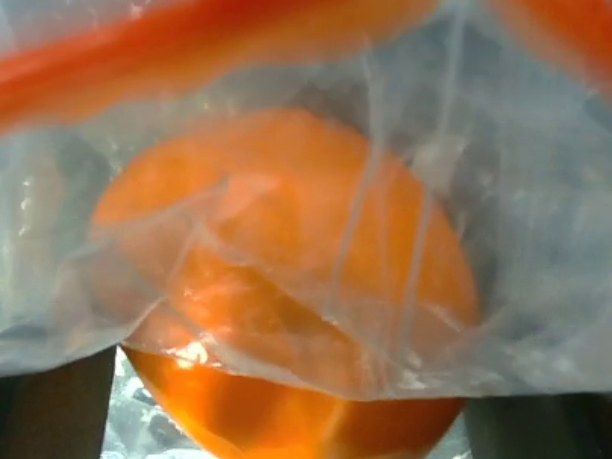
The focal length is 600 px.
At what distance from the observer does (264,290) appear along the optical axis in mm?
99

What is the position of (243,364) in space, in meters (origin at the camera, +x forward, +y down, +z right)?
(0.103, 0.023, -0.011)

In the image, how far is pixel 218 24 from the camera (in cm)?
14.3

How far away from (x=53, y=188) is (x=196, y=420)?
101 millimetres

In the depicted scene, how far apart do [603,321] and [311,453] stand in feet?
0.269

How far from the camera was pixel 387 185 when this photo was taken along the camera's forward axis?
104 mm

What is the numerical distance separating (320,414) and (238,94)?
0.082m

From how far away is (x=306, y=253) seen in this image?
0.099m

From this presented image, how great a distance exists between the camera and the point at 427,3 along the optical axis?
129mm

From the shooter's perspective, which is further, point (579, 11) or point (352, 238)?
point (579, 11)

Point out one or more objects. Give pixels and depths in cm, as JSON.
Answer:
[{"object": "orange ball", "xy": [282, 267], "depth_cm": 9.9}]

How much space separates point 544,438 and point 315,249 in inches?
1.72

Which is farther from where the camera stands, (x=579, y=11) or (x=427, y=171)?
(x=427, y=171)

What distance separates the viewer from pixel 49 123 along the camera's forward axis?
6.77 inches

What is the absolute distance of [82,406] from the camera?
3.57 inches

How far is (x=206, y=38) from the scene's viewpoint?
14.6 cm

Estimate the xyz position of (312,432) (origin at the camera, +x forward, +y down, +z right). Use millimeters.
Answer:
(105, 36, 1)

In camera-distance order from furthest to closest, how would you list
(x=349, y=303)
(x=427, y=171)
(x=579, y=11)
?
1. (x=427, y=171)
2. (x=579, y=11)
3. (x=349, y=303)
